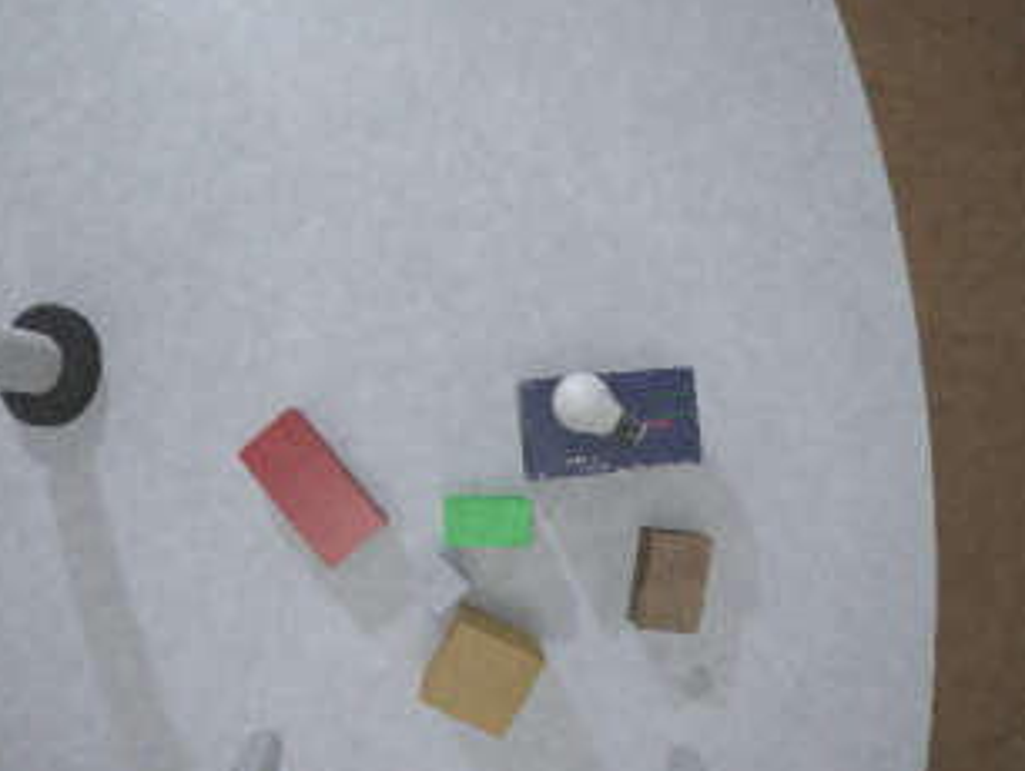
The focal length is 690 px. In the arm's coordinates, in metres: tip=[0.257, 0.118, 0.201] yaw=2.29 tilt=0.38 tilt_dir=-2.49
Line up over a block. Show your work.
Block: pixel (484, 521)
Going straight down, the gripper lands at: (469, 537)
Error right in the image ≈ 0.008 m
Error up in the image ≈ 0.010 m
Image right, in the arm's axes = (cos(yaw), sin(yaw)) = (cos(2.29), sin(2.29)) = (-0.659, 0.752)
Image up, in the arm's axes = (-sin(yaw), cos(yaw)) = (-0.752, -0.659)
Move = error right × image right + error up × image up = 0.008 × (-0.659, 0.752) + 0.010 × (-0.752, -0.659) = (-0.013, -0.001) m
Goal = tip + move = (0.257, 0.118) + (-0.013, -0.001) = (0.244, 0.117) m
Length of the move = √((-0.013)² + (-0.001)²) = 0.013 m
Lined up already (within 0.02 m)? 0.013 < 0.02, so yes
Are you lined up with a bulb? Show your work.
Bulb: pixel (594, 410)
Going straight down, the gripper lands at: (469, 537)
Error right in the image ≈ 0.063 m
Error up in the image ≈ 0.076 m
Image right, in the arm's axes = (cos(yaw), sin(yaw)) = (cos(2.29), sin(2.29)) = (-0.659, 0.752)
Image up, in the arm's axes = (-sin(yaw), cos(yaw)) = (-0.752, -0.659)
Move = error right × image right + error up × image up = 0.063 × (-0.659, 0.752) + 0.076 × (-0.752, -0.659) = (-0.099, -0.003) m
Goal = tip + move = (0.257, 0.118) + (-0.099, -0.003) = (0.158, 0.115) m
Length of the move = √((-0.099)² + (-0.003)²) = 0.099 m
Lined up (within 0.02 m)? 0.099 ≥ 0.02, so no
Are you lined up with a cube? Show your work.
Cube: pixel (484, 672)
Going straight down, the gripper lands at: (469, 537)
Error right in the image ≈ 0.012 m
Error up in the image ≈ -0.078 m
Image right, in the arm's axes = (cos(yaw), sin(yaw)) = (cos(2.29), sin(2.29)) = (-0.659, 0.752)
Image up, in the arm's axes = (-sin(yaw), cos(yaw)) = (-0.752, -0.659)
Move = error right × image right + error up × image up = 0.012 × (-0.659, 0.752) + (-0.078) × (-0.752, -0.659) = (0.051, 0.060) m
Goal = tip + move = (0.257, 0.118) + (0.051, 0.060) = (0.308, 0.178) m
Length of the move = √(0.051² + 0.060²) = 0.079 m
Lined up (within 0.02 m)? 0.079 ≥ 0.02, so no
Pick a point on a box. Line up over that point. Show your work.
Box: pixel (601, 450)
Going straight down, the gripper lands at: (469, 537)
Error right in the image ≈ 0.074 m
Error up in the image ≈ 0.055 m
Image right, in the arm's axes = (cos(yaw), sin(yaw)) = (cos(2.29), sin(2.29)) = (-0.659, 0.752)
Image up, in the arm's axes = (-sin(yaw), cos(yaw)) = (-0.752, -0.659)
Move = error right × image right + error up × image up = 0.074 × (-0.659, 0.752) + 0.055 × (-0.752, -0.659) = (-0.090, 0.019) m
Goal = tip + move = (0.257, 0.118) + (-0.090, 0.019) = (0.167, 0.137) m
Length of the move = √((-0.090)² + 0.019²) = 0.092 m
Lined up already (within 0.02 m)? 0.092 ≥ 0.02, so no
